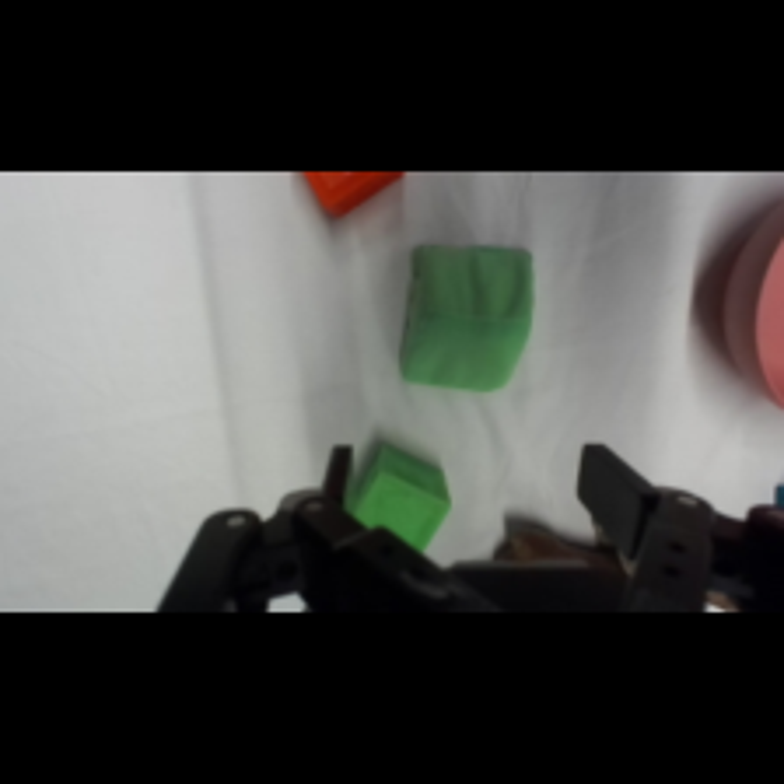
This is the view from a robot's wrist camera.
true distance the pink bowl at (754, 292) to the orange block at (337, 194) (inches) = 10
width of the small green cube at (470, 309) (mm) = 76
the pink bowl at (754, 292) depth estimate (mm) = 247
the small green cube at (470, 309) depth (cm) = 27
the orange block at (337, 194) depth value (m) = 0.24
